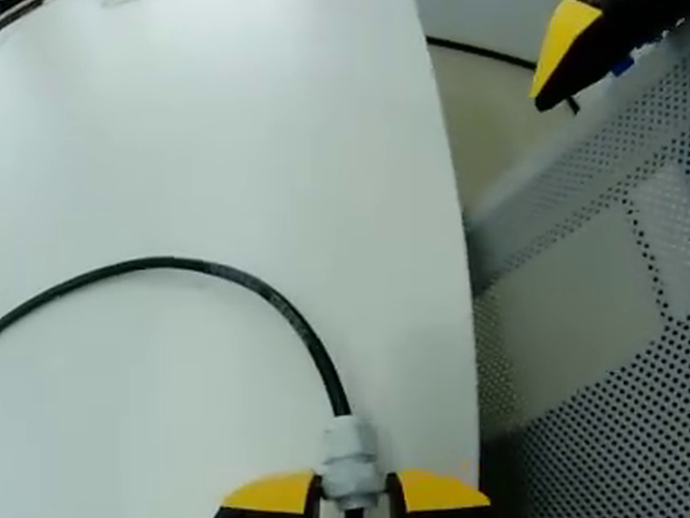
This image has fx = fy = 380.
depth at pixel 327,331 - 17.1 cm
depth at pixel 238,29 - 35.2 cm
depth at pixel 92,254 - 18.4 cm
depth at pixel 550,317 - 16.1 cm
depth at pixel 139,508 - 11.8 cm
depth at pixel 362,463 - 10.6 cm
